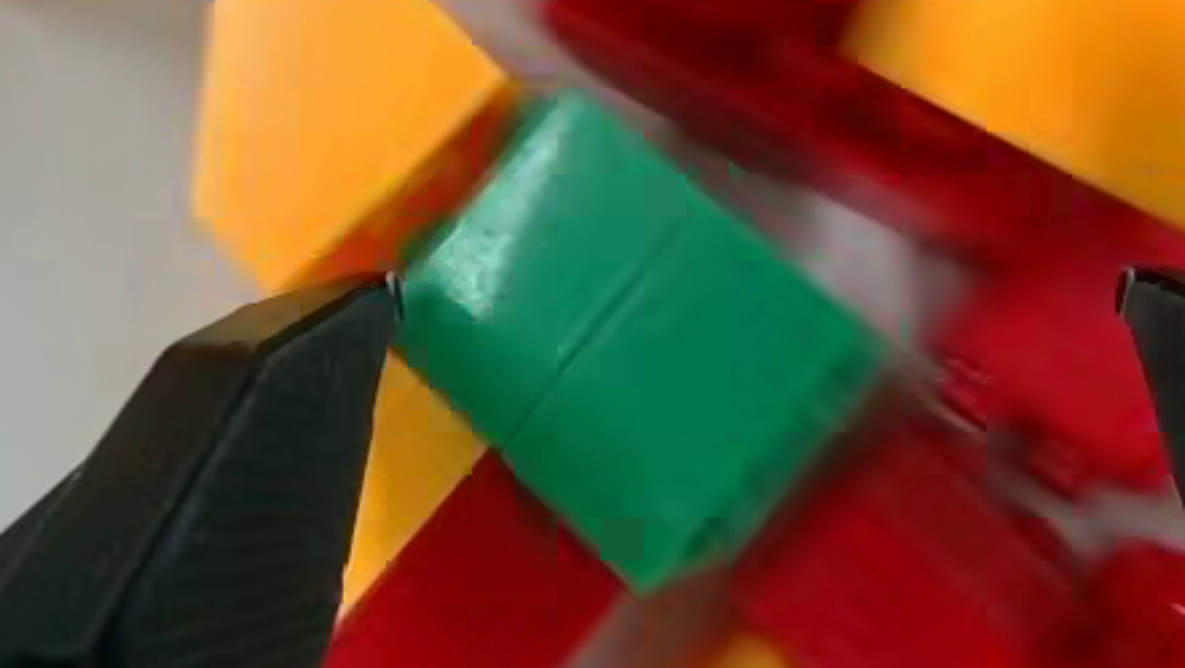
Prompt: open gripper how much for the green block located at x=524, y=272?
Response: About 1.7 centimetres across.

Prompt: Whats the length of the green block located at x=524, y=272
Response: Roughly 3.1 centimetres.

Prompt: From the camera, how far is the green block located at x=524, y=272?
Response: The camera is 10.0 centimetres from the green block located at x=524, y=272.

